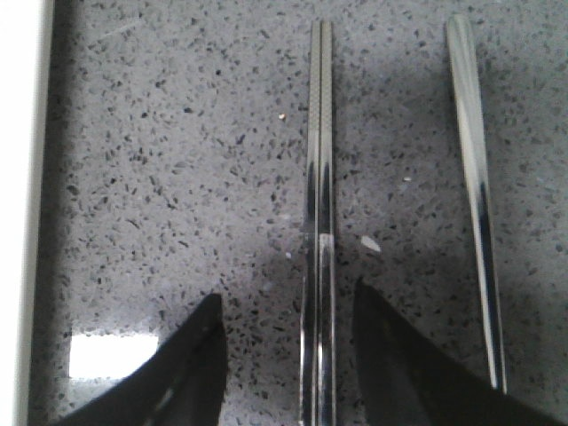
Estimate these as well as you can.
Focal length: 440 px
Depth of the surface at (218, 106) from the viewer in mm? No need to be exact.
155
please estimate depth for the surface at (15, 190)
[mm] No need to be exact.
153
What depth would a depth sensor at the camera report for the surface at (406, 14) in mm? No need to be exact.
155
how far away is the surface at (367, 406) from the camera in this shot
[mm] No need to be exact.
102
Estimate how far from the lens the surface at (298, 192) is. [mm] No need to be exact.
151
